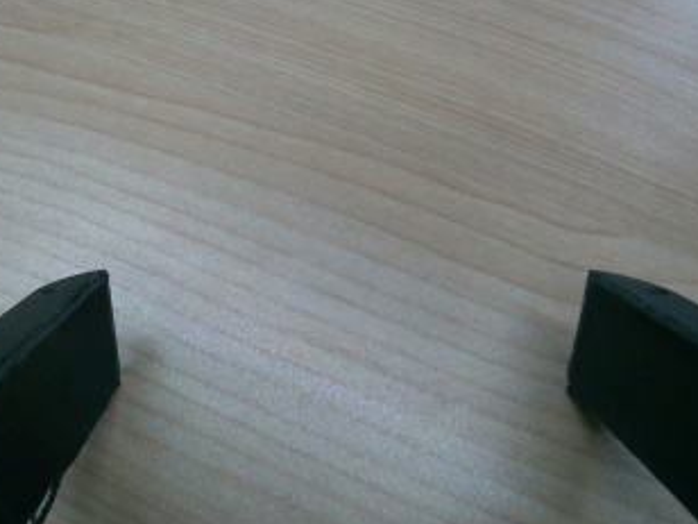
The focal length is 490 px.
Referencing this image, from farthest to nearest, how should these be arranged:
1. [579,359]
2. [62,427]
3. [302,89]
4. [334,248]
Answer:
[302,89]
[334,248]
[579,359]
[62,427]

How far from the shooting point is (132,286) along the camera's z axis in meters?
0.105

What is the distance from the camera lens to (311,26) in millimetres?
144

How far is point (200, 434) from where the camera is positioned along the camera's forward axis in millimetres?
93

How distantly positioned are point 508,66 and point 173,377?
0.121 meters

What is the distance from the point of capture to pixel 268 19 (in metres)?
0.144

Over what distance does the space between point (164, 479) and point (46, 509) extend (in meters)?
0.024

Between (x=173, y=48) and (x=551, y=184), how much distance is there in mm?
109

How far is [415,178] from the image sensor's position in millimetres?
123

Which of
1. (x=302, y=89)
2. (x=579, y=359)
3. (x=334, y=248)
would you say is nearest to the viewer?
(x=579, y=359)

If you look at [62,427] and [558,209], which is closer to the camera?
[62,427]

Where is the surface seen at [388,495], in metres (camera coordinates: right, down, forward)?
(0.007, 0.043, 0.093)

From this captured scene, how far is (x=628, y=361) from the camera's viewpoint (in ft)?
0.254

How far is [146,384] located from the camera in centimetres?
9.6

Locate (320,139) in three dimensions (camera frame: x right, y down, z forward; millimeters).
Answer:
(-7, -31, 126)

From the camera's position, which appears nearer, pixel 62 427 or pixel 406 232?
pixel 62 427

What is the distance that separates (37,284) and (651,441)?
11.7 cm

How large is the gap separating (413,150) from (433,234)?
2.4cm

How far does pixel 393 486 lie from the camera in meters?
0.093

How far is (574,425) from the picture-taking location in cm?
10.1

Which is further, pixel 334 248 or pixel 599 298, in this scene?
pixel 334 248

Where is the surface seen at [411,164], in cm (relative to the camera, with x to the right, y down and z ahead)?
(1.5, -2.4, 12.4)

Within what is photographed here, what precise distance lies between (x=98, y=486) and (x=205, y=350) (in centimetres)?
3.1
